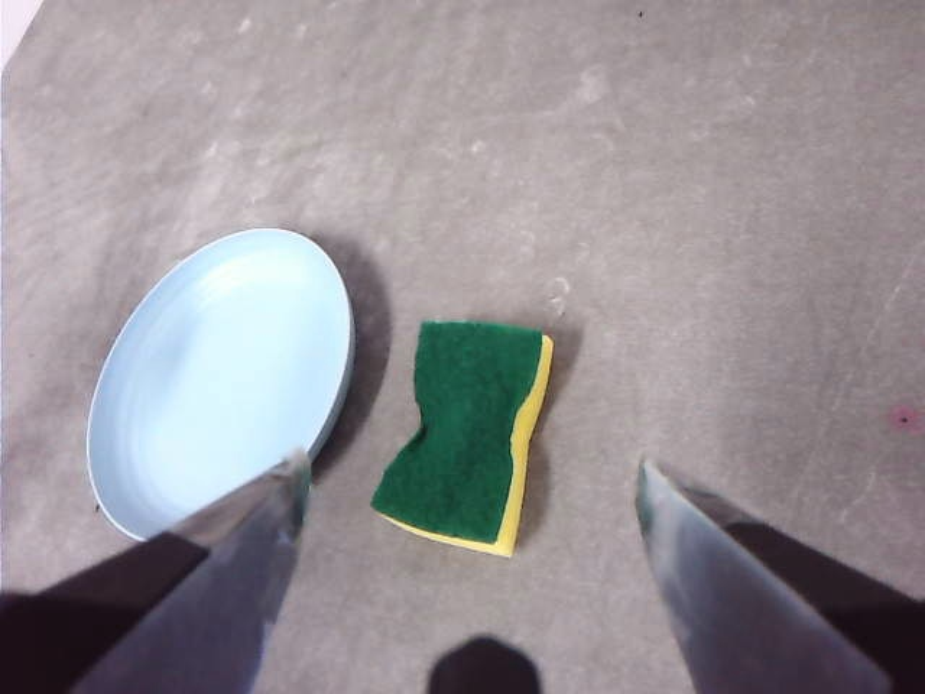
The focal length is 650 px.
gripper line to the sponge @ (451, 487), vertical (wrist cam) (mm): down: 93
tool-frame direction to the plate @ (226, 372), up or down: down
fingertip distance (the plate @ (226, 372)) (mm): 331
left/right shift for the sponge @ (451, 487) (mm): left: 10
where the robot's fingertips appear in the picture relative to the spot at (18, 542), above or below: above
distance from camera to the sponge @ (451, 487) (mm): 292
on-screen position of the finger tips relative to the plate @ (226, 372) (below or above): below
